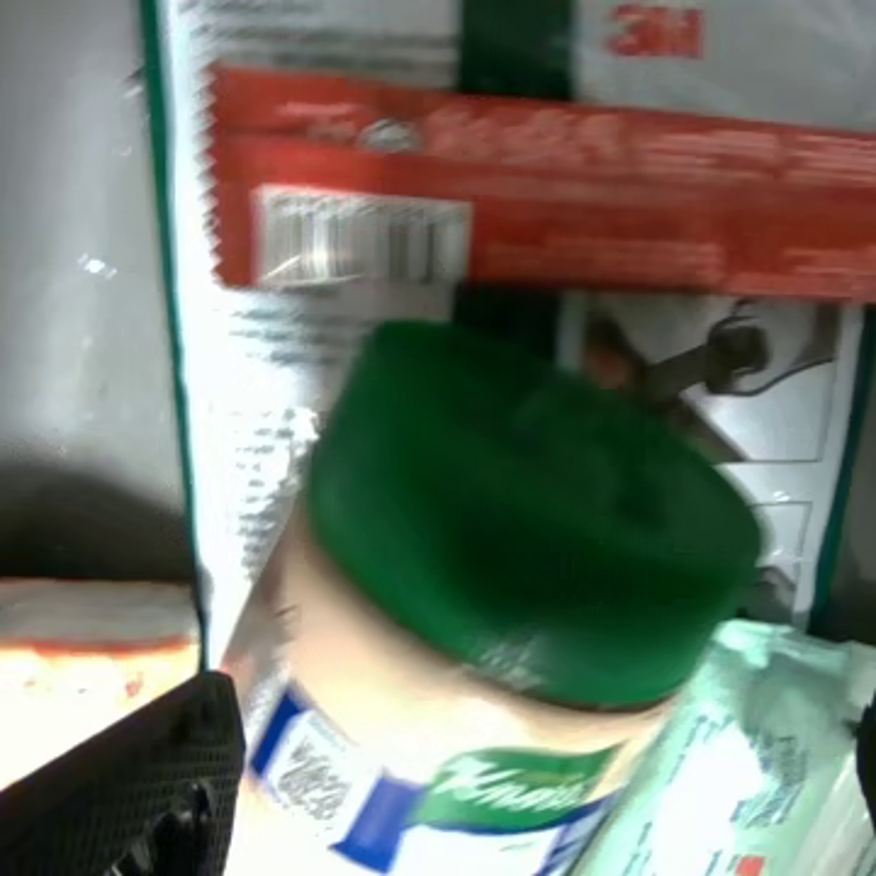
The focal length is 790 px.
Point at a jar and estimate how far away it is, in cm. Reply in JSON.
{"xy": [504, 580], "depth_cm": 9.2}
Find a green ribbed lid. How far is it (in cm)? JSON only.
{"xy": [536, 531], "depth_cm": 9.3}
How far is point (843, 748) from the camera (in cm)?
16.0
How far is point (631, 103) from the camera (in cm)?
13.3
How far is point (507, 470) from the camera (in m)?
0.10
